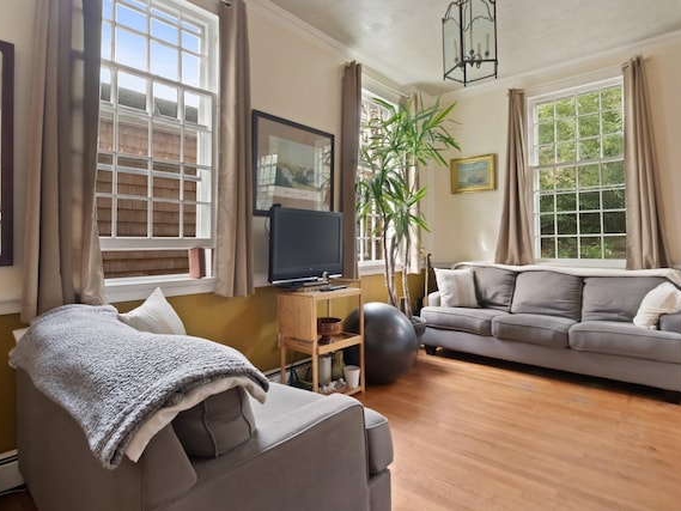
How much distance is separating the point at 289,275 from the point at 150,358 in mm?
1939

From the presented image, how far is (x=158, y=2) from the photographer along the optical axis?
257cm

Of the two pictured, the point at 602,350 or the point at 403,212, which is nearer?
the point at 602,350

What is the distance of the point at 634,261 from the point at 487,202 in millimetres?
1545

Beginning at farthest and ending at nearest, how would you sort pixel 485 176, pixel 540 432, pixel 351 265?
1. pixel 485 176
2. pixel 351 265
3. pixel 540 432

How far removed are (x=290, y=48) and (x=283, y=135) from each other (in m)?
0.74

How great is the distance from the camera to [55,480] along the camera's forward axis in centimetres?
130

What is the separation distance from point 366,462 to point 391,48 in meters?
3.65

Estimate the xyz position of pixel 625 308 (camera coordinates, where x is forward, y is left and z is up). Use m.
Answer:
(3.48, -2.37, -0.44)

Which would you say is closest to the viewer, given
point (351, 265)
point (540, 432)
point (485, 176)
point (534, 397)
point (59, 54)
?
point (59, 54)

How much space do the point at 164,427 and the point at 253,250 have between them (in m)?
2.02

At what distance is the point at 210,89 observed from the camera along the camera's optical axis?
2.81m

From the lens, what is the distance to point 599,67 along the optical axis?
410 cm

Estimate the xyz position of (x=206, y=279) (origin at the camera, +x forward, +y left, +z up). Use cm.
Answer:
(267, 88, -16)

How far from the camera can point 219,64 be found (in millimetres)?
2746

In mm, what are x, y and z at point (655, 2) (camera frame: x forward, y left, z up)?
(3203, -2410, 1936)

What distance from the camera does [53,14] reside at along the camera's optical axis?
1.93 meters

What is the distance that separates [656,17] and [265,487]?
4449 millimetres

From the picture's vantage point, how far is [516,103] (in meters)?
4.46

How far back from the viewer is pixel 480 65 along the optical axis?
2.22 meters

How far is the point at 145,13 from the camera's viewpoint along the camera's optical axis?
8.26 feet

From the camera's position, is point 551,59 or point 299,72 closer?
point 299,72

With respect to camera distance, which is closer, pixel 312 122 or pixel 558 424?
pixel 558 424
